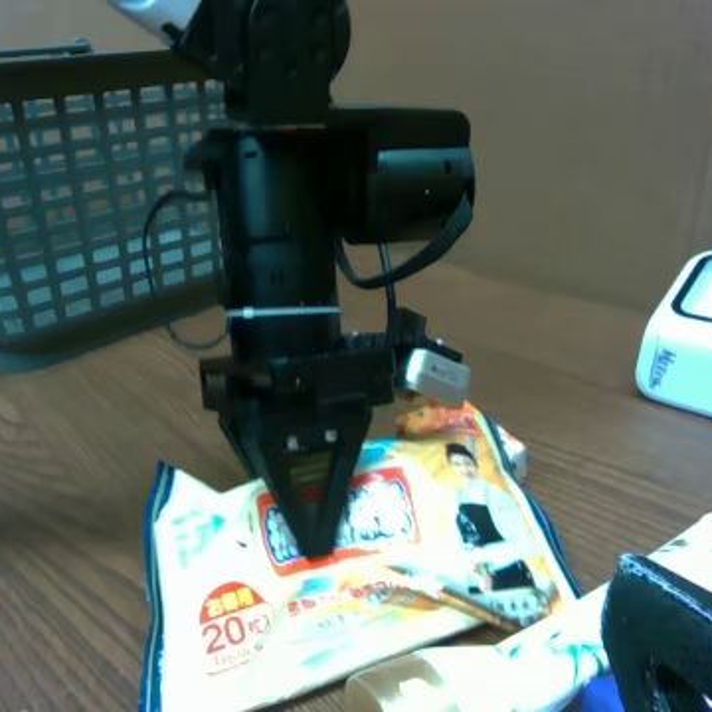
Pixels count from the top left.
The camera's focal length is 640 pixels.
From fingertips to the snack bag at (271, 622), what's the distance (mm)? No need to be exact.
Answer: 218 mm
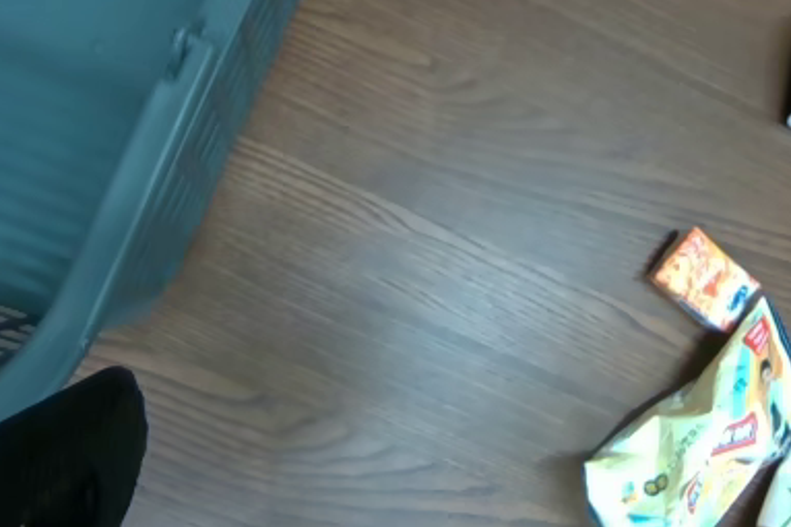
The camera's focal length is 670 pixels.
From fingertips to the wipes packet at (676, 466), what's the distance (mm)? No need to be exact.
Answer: 441 mm
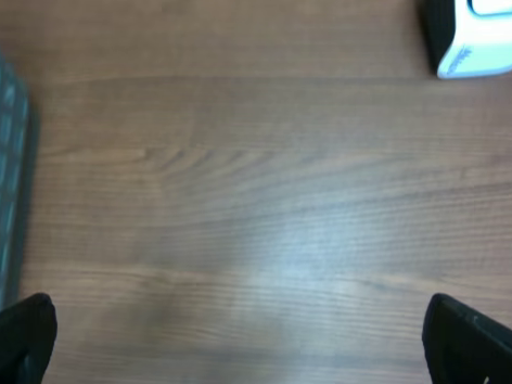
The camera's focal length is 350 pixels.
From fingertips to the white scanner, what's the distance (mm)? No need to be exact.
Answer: 377 mm
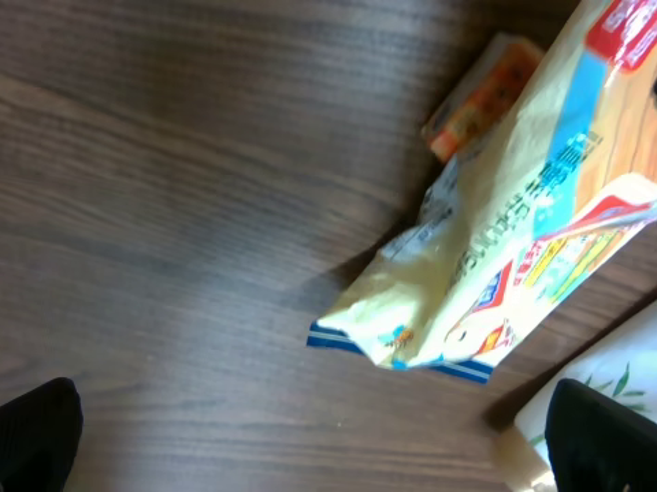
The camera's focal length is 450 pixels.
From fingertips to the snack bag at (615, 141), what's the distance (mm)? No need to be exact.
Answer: 115 mm
